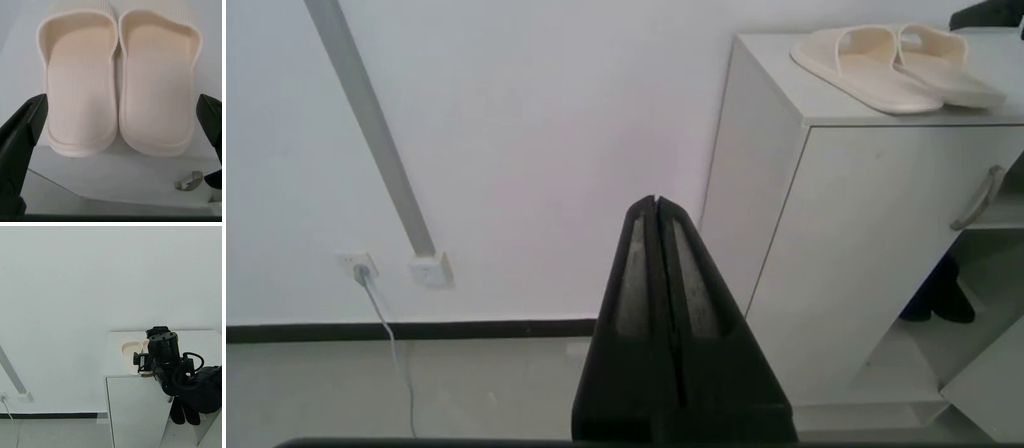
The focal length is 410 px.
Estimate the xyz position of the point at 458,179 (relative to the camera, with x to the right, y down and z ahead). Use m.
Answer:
(-0.260, -0.069, 0.639)

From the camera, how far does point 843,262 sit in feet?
1.584

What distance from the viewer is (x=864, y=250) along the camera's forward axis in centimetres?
47.3

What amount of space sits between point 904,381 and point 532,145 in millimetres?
798

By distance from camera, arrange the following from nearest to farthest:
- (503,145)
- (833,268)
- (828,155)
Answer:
(828,155) → (833,268) → (503,145)

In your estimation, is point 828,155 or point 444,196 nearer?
point 828,155

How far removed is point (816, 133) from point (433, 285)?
0.701m

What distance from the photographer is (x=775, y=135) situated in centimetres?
41.2

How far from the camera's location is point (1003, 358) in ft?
2.054

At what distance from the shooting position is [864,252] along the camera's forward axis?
1.556 ft

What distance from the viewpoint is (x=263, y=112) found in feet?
1.802

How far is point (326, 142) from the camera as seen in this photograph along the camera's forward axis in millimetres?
582

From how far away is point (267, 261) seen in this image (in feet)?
2.327

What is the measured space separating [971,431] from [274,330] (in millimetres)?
1451

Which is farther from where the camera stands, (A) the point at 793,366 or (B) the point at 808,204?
(A) the point at 793,366

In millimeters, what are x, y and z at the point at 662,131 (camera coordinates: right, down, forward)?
(55, -140, 616)

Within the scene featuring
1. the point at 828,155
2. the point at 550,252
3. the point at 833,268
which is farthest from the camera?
the point at 550,252

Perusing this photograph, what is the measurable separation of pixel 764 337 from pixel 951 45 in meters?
0.404

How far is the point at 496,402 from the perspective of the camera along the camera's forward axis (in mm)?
802

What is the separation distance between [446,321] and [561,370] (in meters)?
0.261

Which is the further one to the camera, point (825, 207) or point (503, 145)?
point (503, 145)

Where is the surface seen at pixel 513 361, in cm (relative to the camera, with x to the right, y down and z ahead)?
(-23.5, 28.8, 85.2)

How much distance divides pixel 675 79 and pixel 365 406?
0.827 metres
